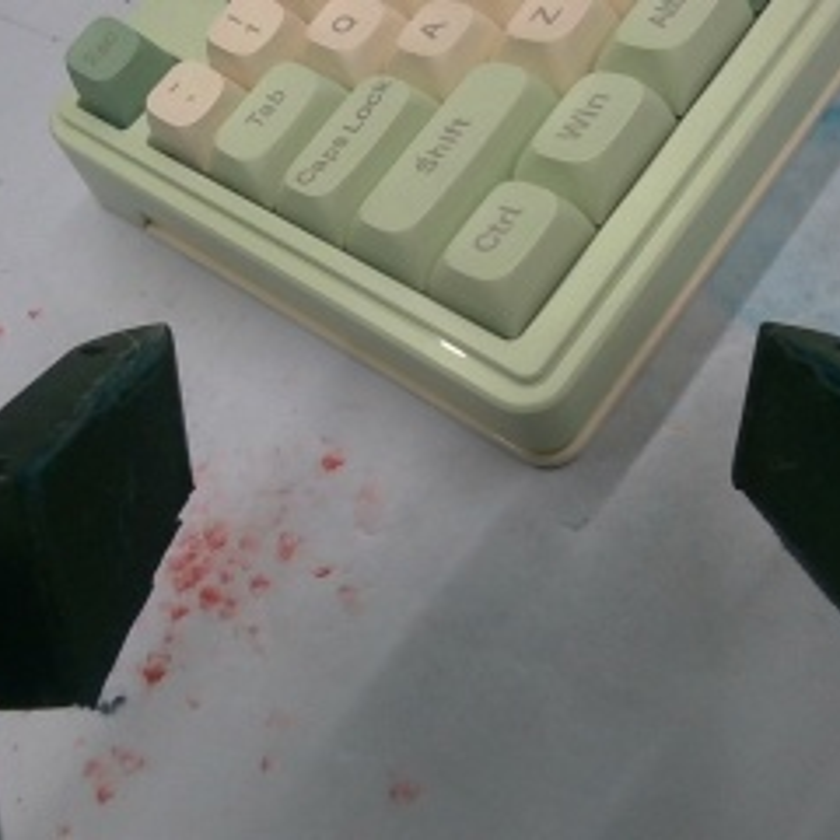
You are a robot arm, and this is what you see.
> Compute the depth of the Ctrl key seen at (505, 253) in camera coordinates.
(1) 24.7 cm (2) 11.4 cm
(2)
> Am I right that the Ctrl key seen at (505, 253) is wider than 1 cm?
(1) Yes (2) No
(1)
